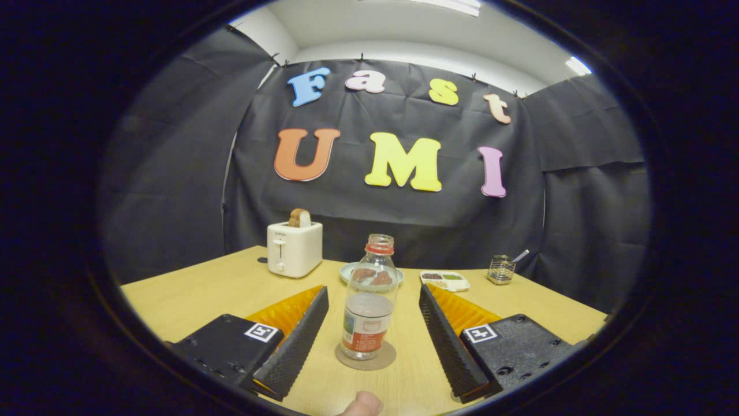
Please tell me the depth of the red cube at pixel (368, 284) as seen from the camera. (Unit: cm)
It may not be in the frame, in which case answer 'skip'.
skip

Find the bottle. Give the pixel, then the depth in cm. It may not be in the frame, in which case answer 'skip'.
(369, 300), 17.9 cm

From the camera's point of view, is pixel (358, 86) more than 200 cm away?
no

